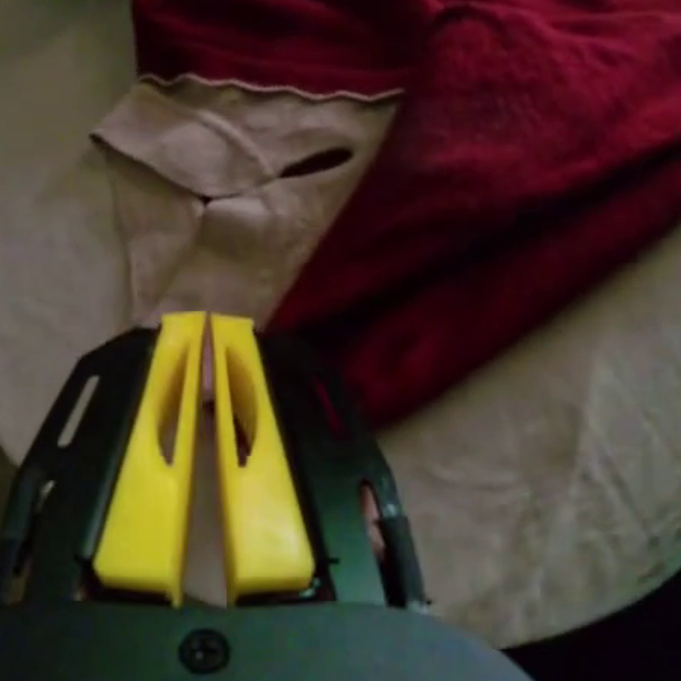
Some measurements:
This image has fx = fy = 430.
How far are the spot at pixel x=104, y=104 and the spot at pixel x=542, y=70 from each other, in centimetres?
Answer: Roughly 30 centimetres
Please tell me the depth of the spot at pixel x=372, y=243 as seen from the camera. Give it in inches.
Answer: Roughly 8 inches
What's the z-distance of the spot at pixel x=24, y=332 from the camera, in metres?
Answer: Roughly 0.22 metres
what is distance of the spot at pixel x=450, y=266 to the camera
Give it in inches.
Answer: Roughly 8 inches
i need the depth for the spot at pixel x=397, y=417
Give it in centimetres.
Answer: Roughly 20 centimetres
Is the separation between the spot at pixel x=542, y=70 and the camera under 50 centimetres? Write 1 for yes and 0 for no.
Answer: 1
